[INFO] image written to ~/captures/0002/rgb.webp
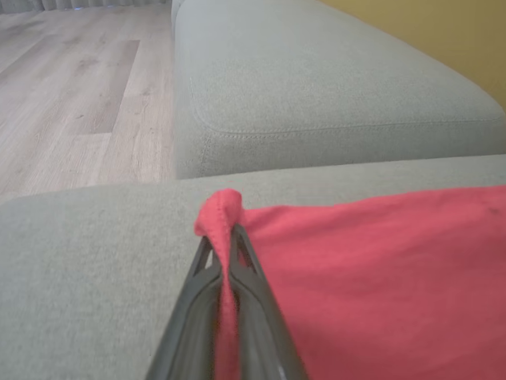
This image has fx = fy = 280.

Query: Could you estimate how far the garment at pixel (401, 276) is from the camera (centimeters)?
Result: 15.9
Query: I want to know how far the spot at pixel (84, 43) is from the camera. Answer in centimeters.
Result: 181.2
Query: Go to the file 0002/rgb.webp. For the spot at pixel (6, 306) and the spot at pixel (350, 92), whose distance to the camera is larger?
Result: spot at pixel (350, 92)
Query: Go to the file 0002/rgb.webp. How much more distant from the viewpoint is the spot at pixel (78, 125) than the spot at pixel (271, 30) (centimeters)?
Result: 36.5
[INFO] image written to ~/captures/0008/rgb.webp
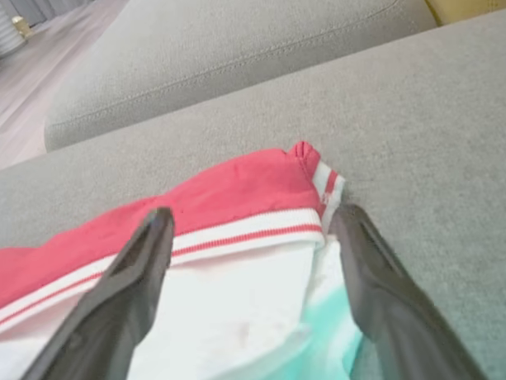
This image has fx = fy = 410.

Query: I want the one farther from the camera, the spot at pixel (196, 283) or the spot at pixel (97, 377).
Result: spot at pixel (196, 283)
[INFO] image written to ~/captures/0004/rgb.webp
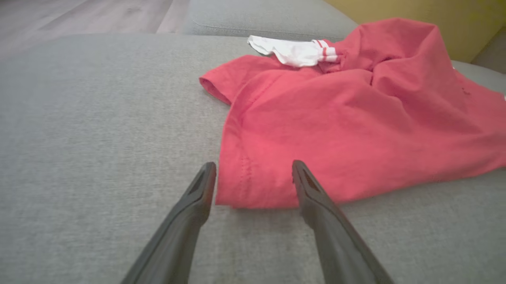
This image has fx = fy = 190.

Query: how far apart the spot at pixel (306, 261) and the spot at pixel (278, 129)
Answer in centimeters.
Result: 8.9
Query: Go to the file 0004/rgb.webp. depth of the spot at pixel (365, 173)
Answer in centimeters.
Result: 12.0
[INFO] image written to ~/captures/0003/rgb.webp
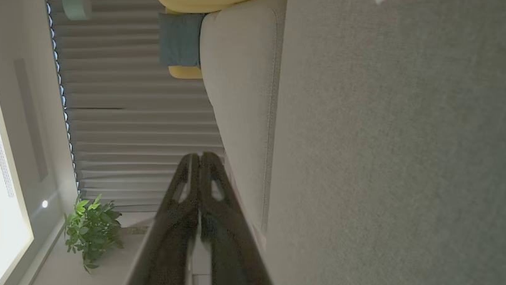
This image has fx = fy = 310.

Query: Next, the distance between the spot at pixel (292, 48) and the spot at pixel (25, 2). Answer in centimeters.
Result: 377.6
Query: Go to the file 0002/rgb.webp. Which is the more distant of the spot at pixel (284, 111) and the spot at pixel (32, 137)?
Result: spot at pixel (32, 137)
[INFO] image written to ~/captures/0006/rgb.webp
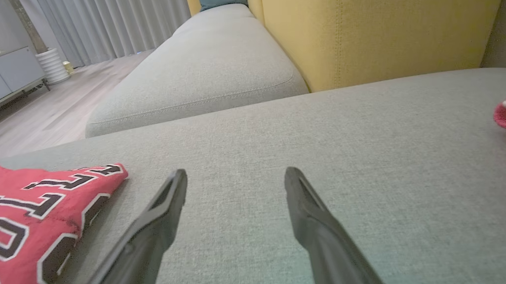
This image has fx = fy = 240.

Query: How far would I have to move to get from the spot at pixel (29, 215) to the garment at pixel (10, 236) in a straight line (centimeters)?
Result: 1.8
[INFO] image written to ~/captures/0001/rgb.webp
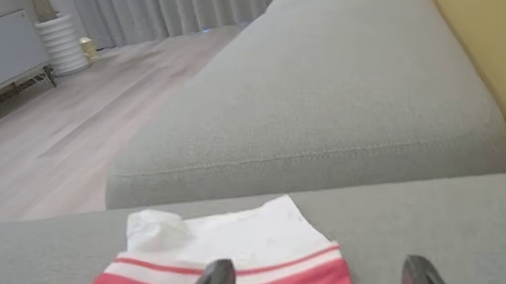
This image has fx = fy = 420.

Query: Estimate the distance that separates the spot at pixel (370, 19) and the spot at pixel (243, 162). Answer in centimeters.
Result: 52.6
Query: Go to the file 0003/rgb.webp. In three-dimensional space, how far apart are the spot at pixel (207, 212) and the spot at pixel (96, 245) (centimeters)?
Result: 402.2
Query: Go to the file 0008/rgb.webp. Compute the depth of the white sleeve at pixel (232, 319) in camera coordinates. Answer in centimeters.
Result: 13.7
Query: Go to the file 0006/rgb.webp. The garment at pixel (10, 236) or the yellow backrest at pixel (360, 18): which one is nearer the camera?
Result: garment
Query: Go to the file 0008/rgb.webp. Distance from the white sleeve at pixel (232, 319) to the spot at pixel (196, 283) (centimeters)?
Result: 2.6
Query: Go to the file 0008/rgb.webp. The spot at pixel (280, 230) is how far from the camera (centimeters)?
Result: 16.1
